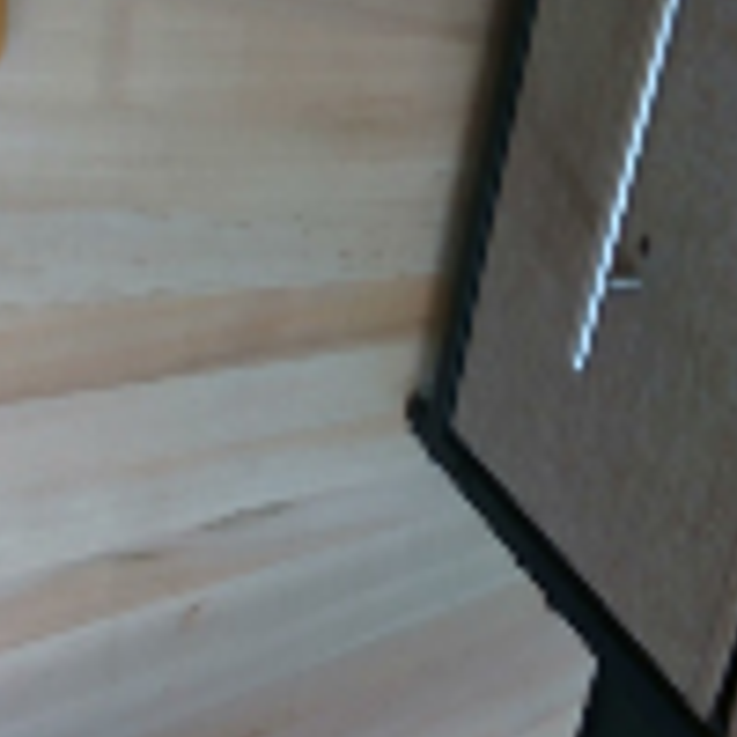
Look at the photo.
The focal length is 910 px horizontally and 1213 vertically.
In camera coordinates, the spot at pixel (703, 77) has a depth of 43.0 centimeters.
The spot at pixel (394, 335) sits 57.0 centimeters from the camera.
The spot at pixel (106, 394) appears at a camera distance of 45.7 centimeters.
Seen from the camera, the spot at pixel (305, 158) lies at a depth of 48.4 centimeters.
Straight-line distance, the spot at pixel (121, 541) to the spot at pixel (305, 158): 18.4 centimeters.
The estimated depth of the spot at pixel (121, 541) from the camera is 49.2 centimeters.
